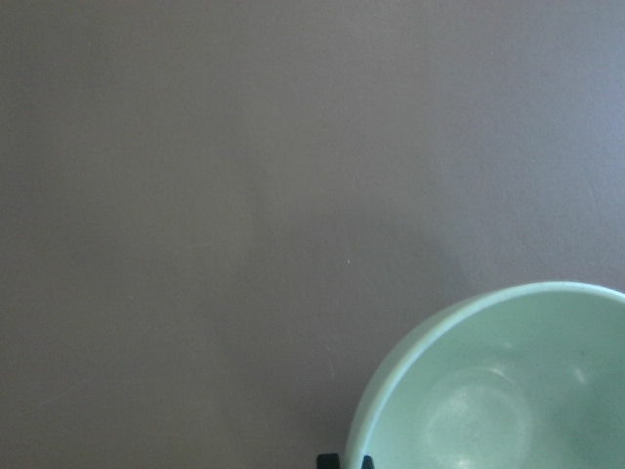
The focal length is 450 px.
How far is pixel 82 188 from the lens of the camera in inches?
7.98

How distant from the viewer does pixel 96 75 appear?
20.7 centimetres

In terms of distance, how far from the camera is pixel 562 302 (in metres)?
0.174

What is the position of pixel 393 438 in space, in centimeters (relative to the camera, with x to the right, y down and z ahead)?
(3.2, 7.9, 17.9)

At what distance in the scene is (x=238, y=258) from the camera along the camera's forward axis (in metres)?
0.210

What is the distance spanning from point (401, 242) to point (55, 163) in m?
0.163

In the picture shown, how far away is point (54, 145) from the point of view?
0.202 meters

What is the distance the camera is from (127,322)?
0.201m

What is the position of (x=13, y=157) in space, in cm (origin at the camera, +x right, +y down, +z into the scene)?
(-13.2, -3.5, 19.9)

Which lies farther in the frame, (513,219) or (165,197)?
(513,219)

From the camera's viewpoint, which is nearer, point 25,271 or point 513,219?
point 25,271

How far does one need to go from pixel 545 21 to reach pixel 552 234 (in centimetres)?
11.6

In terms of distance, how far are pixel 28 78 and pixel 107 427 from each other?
0.519ft

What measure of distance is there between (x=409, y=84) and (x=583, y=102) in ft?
0.323

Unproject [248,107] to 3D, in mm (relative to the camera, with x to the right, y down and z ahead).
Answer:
(-31, -62, 217)

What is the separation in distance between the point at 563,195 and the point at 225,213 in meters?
0.175

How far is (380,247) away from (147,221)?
0.358 feet

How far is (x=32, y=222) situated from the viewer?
198 millimetres

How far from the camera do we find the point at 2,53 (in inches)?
7.94

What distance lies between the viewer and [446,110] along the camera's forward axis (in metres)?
0.232
